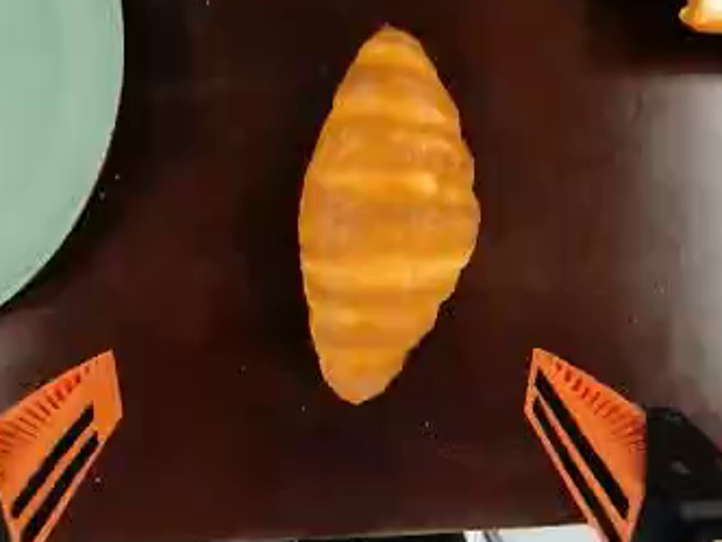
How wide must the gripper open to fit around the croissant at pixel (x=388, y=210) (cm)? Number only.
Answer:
6.6
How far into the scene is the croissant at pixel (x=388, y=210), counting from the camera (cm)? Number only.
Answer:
17.9
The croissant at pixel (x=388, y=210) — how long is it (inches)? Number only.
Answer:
4.9
